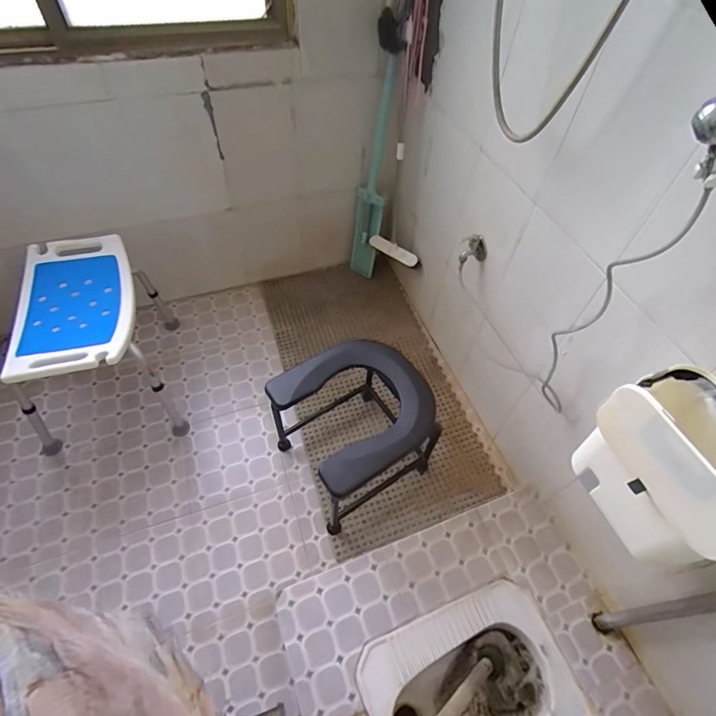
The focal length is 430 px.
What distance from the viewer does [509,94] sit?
3.296 feet

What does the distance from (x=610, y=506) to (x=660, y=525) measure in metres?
0.11

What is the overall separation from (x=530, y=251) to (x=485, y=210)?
250mm

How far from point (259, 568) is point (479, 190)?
1.28 m

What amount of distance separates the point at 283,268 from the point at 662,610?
1717 millimetres

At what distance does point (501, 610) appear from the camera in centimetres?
111.6

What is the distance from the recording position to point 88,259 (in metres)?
1.35

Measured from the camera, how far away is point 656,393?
740 mm

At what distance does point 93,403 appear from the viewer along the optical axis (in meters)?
1.51

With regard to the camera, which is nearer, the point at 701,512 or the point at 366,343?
the point at 701,512

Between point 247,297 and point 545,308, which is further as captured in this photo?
point 247,297

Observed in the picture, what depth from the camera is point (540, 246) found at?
3.352 feet

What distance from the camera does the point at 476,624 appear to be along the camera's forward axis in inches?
43.36

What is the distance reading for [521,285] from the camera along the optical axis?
113.3 cm

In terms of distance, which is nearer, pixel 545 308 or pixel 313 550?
pixel 545 308

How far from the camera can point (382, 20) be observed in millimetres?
1260

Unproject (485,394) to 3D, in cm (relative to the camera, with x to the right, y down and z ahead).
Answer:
(43.6, 12.3, 145.8)

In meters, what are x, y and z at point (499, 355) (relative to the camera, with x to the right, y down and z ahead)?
(0.446, -0.008, 1.334)

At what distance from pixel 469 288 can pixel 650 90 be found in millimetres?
707

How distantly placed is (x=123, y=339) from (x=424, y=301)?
108.6 cm

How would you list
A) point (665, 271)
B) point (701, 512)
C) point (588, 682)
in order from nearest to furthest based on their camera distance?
point (701, 512), point (665, 271), point (588, 682)

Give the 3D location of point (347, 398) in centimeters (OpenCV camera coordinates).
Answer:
(-3.5, 14.0, 149.5)

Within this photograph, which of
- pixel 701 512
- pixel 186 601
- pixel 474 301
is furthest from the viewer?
pixel 474 301
